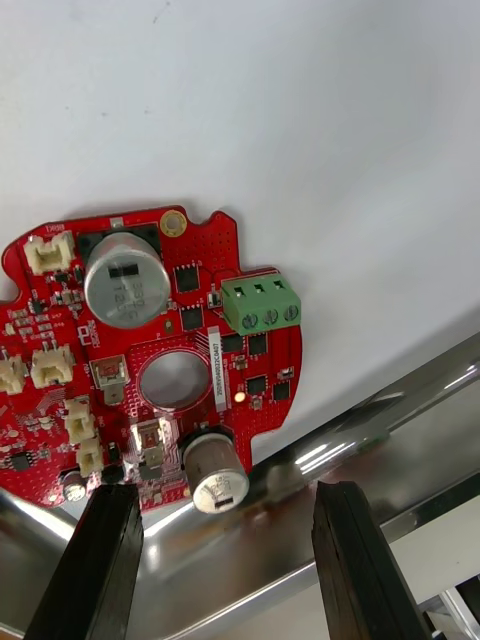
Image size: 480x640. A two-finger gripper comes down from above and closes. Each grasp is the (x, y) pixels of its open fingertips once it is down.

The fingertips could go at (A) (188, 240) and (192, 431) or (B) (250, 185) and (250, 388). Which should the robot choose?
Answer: B

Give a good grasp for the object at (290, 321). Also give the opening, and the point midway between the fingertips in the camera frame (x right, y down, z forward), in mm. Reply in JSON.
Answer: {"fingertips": [[253, 236], [256, 351]], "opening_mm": 31, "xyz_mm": [6, -3, 98]}

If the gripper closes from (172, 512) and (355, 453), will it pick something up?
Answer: No

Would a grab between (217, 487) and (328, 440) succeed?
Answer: No

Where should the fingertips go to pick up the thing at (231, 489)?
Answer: [[145, 482], [269, 434]]

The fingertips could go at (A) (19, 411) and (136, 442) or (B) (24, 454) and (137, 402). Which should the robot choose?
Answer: B

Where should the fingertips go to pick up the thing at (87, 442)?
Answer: [[26, 447], [140, 420]]

